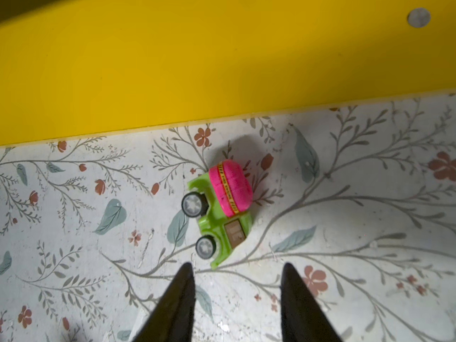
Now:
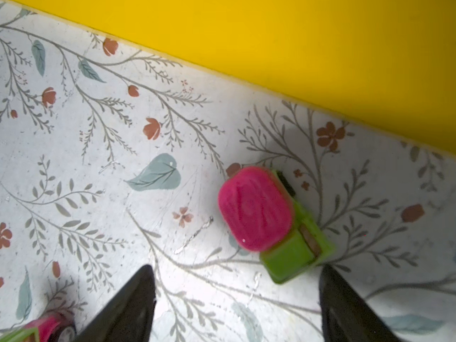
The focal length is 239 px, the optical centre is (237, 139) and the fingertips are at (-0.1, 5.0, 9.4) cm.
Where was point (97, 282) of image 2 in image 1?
[94, 318]
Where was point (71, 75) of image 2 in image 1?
[43, 176]
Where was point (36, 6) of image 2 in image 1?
[13, 141]
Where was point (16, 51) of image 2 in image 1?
[8, 177]
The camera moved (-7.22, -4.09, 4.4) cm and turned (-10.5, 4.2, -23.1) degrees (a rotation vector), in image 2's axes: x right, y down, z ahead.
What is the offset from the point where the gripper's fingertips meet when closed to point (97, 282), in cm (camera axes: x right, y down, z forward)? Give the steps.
Match in image 1: (94, 318)
Lens distortion: small
Corrected for the turn = (94, 318) rotated by (10.5, -4.2, 23.1) degrees = (34, 198)
Shift in y = 198 - 282 = -84 px
Pixels from centre = 198 - 139 = 59 px
Depth = (focal length · move down - pixels from centre · move ahead) / shift = (239 · (-4.09) - 59 · 4.4) / (-84) = (-977.51 - 259.6) / (-84) = -1237.11 / (-84) = 14.7 cm
Right of the camera ≈ -8.6 cm
Down from the camera ≈ 8.2 cm
Offset = (right, down, depth) - fingertips = (-8.6, 8.2, 14.7) - (-0.1, 5.0, 9.4) = (-8.5, 3.2, 5.3) cm
Would closing now pinch that exact spot? no
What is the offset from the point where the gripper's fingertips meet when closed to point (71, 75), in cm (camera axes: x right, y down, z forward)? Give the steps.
Match in image 1: (43, 176)
Lens distortion: small
Corrected for the turn = (43, 176) rotated by (10.5, -4.2, 23.1) degrees = (18, 45)
Shift in x = 18 - 71 = -53 px
Pixels from centre = 18 - 237 = -219 px
Depth = (focal length · move right - pixels from centre · move ahead) / shift = (239 · (-7.22) - (-219) · 4.4) / (-53) = (-1725.58 - (-963.6)) / (-53) = -761.98 / (-53) = 14.4 cm
Right of the camera ≈ -10.0 cm
Down from the camera ≈ -3.6 cm
Offset = (right, down, depth) - fingertips = (-10.0, -3.6, 14.4) - (-0.1, 5.0, 9.4) = (-9.9, -8.6, 5.0) cm
Would closing now pinch that exact spot? no
